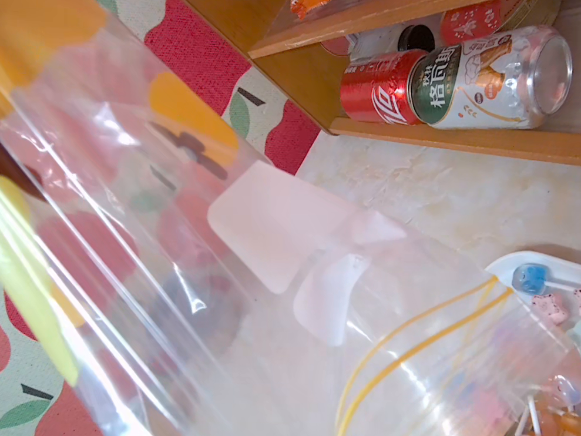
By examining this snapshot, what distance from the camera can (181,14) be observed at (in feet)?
1.842

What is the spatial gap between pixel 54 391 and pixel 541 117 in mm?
689

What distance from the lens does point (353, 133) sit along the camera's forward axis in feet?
1.624

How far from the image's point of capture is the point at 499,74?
26.8 centimetres

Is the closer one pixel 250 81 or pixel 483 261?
pixel 483 261

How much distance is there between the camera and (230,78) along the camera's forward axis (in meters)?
0.600

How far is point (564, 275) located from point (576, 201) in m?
0.056

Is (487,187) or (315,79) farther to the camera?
(315,79)

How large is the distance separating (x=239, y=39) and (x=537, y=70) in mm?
323

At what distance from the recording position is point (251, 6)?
18.68 inches

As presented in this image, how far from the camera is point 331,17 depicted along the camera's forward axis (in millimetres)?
329

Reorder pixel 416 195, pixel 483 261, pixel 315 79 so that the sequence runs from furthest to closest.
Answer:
1. pixel 315 79
2. pixel 416 195
3. pixel 483 261

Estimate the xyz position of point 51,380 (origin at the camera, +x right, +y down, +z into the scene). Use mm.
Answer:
(-343, 223, 594)

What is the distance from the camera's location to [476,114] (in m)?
0.298

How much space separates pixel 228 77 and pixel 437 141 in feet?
1.131

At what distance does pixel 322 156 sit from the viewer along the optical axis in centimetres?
56.5

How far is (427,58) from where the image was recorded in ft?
1.103

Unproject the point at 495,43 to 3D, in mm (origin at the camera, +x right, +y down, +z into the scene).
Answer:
(146, -114, 277)

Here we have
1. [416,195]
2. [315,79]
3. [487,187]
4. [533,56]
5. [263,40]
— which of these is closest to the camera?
[533,56]

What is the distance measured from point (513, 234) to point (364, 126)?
0.234 metres

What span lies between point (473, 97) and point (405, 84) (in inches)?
3.24

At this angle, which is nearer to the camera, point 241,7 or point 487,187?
point 487,187

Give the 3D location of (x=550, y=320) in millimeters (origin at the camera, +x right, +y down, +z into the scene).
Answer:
(164, 60, 228)
